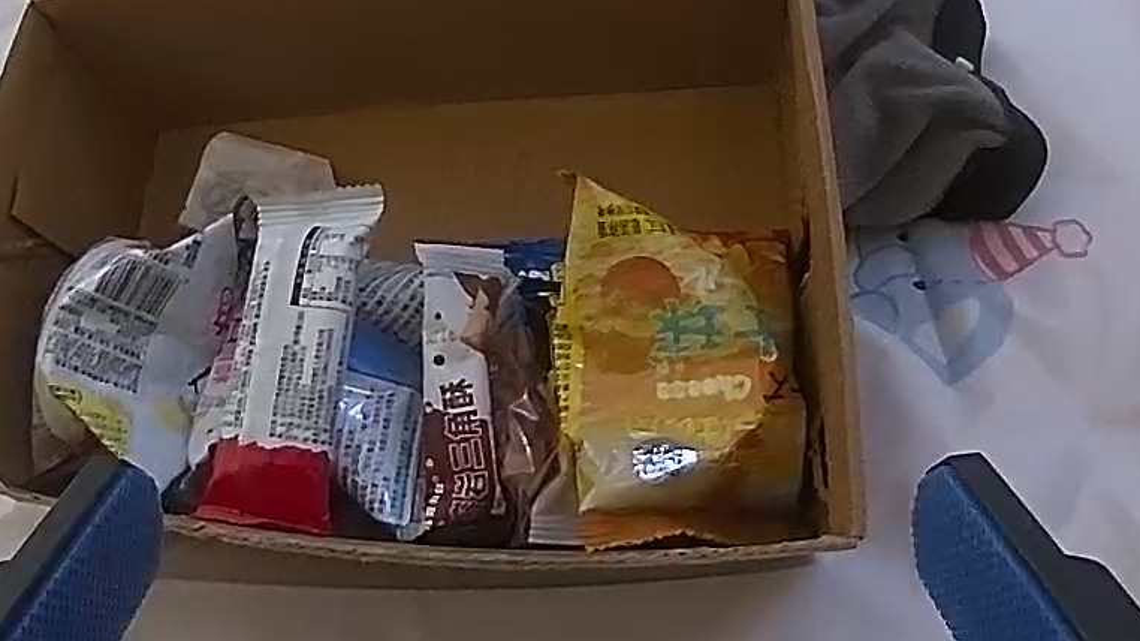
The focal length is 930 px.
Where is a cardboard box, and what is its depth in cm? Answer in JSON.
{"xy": [469, 54], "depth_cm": 34.1}
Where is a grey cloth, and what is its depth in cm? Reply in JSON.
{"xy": [926, 135], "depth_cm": 33.4}
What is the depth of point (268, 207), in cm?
28.3
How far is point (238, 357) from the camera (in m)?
0.260
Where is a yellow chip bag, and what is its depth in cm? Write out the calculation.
Position in the image: (676, 331)
Edge pixels: (559, 363), (792, 358)
Span in the image = sqrt((792 - 559)^2 + (363 - 358)^2) = 233 px
Real span: about 6.4 cm
Distance from the camera = focal length * real span / span in the image = 930 * 6.4 / 233 = 25.5 cm
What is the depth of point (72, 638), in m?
0.082
